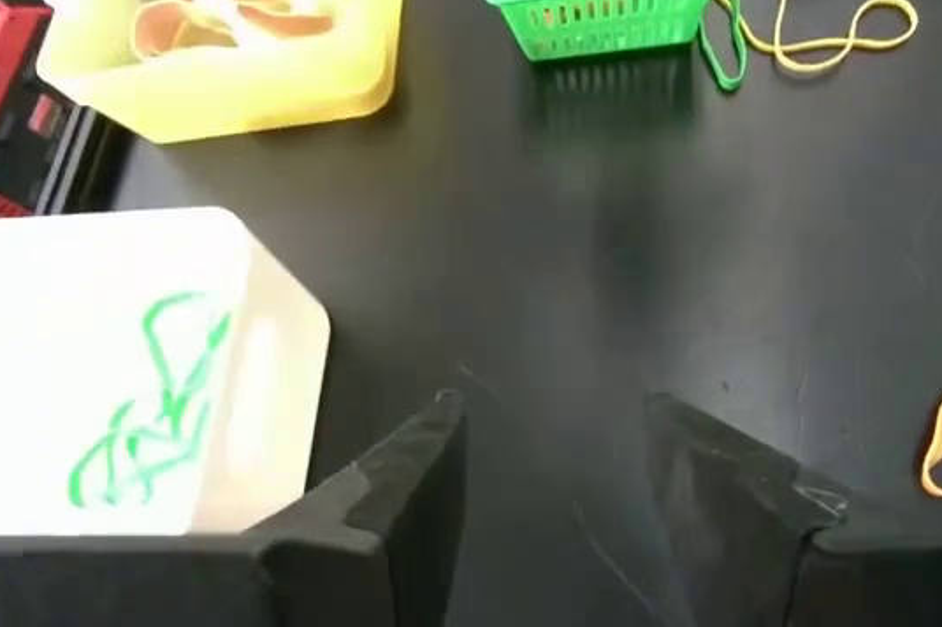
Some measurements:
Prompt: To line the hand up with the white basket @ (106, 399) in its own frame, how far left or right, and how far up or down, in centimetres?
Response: It's 21.9 centimetres left and 8.6 centimetres down.

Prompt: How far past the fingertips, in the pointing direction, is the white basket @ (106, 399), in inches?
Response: Approximately 6.4 inches.

